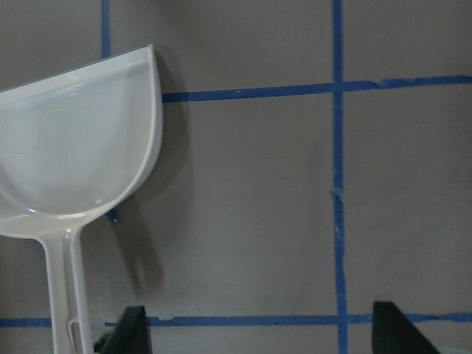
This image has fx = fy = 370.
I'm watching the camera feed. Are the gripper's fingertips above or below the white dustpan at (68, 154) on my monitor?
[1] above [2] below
[2]

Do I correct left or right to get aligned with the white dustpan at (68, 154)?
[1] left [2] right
[1]

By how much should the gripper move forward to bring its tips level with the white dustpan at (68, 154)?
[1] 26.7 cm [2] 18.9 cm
[1]

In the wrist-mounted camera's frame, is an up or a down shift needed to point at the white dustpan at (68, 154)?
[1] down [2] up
[2]

